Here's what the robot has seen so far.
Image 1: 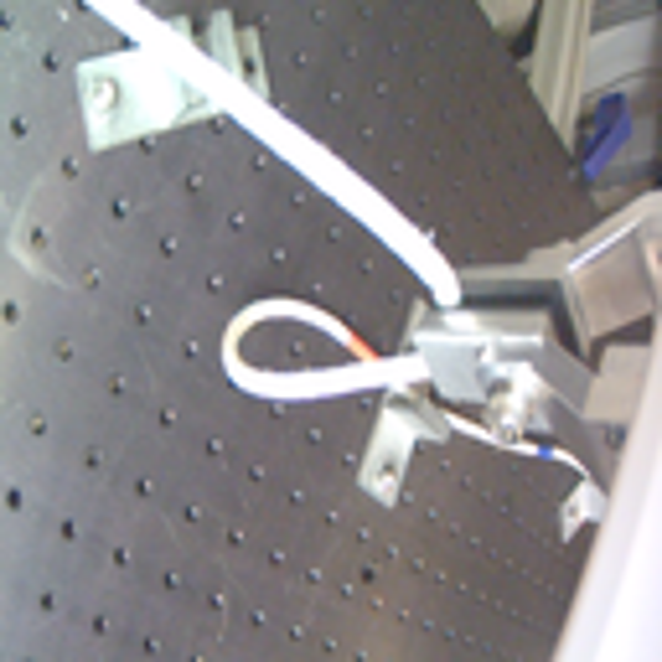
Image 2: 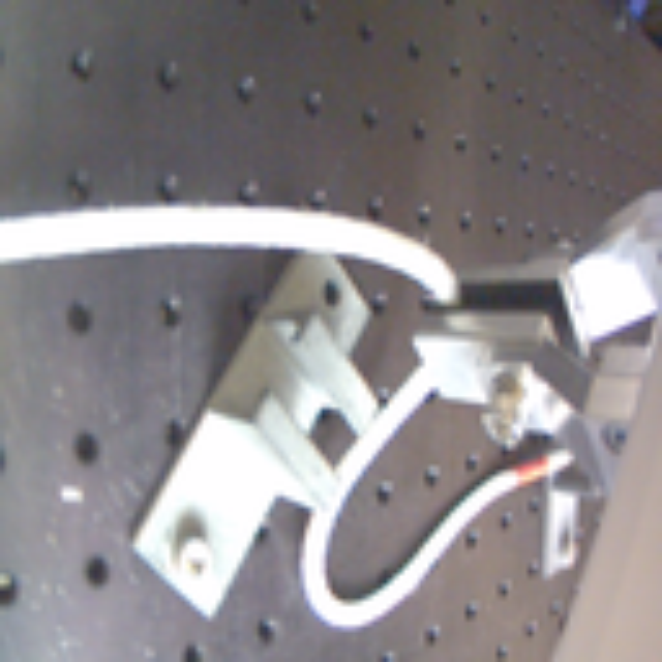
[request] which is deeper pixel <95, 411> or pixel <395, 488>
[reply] pixel <395, 488>
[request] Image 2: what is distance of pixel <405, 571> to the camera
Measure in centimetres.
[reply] 19.1 centimeters
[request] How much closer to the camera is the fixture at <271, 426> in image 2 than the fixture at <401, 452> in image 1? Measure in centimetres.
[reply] 18.0 centimeters
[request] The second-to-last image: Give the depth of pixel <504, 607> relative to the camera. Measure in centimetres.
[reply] 38.4 centimeters
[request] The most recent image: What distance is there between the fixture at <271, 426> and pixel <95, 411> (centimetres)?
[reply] 4.6 centimeters
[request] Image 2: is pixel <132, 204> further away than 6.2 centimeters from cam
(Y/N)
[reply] Y
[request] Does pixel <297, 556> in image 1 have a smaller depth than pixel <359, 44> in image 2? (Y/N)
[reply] N
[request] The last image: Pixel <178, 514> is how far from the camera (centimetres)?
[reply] 14.0 centimeters
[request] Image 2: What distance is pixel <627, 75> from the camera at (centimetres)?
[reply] 34.6 centimeters
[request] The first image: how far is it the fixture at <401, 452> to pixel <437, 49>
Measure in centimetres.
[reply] 19.5 centimeters
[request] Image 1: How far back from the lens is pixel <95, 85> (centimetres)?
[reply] 20.4 centimeters
